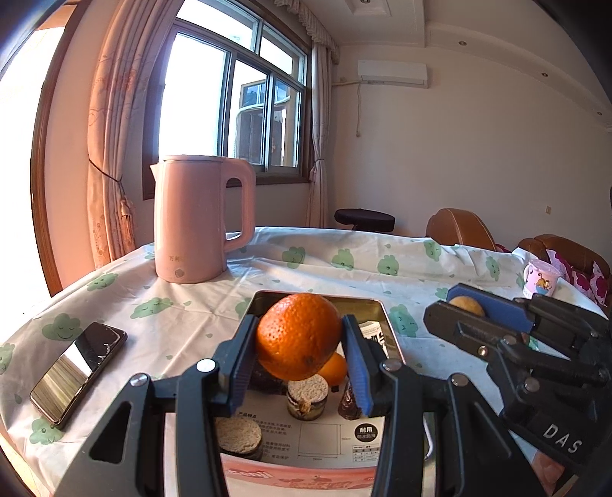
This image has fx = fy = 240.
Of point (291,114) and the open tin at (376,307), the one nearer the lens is the open tin at (376,307).
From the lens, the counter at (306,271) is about 0.42 m away.
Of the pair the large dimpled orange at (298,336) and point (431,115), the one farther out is point (431,115).
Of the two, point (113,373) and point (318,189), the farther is point (318,189).
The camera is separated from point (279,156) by 2.00 m.
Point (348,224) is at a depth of 2.34 m.
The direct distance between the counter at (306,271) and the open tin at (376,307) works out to 0.18 m.
